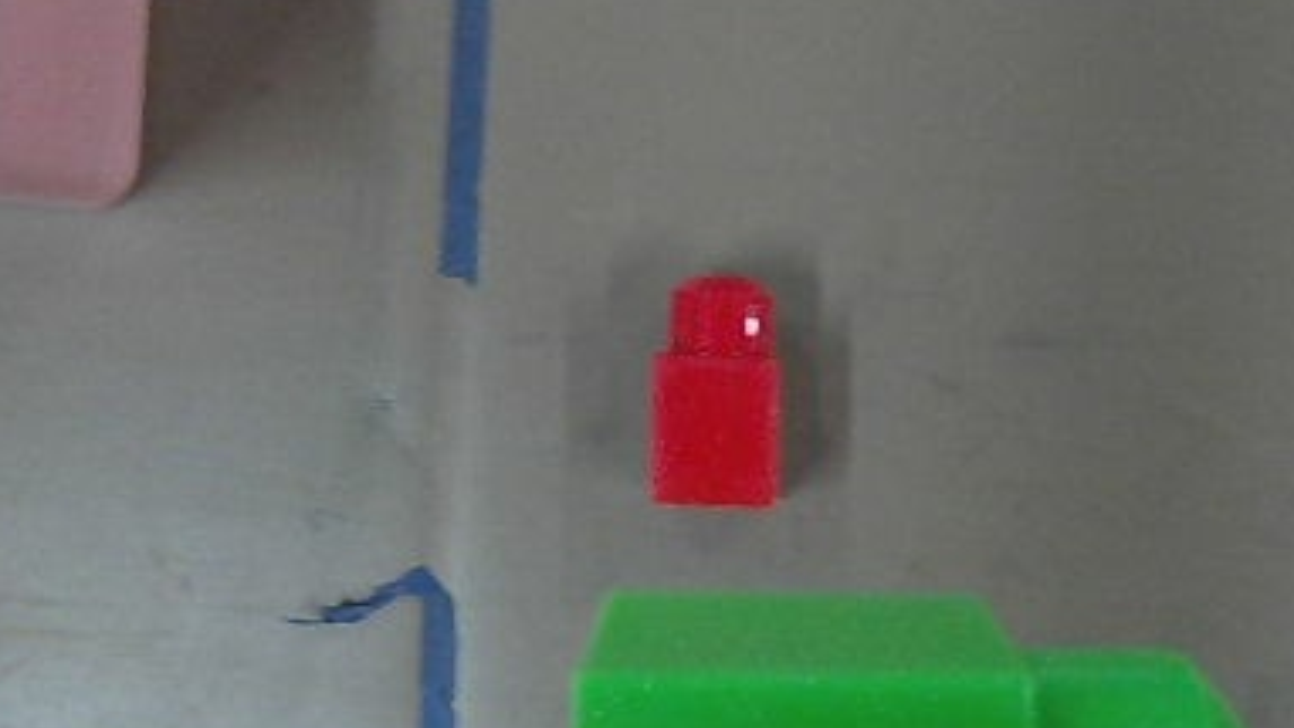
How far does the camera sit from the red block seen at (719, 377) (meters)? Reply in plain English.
The red block seen at (719, 377) sits 0.398 m from the camera.
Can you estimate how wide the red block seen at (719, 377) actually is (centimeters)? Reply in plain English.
The real width of the red block seen at (719, 377) is roughly 3.3 cm.
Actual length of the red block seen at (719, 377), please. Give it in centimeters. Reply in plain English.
The overall length of the red block seen at (719, 377) works out to 5.9 cm.
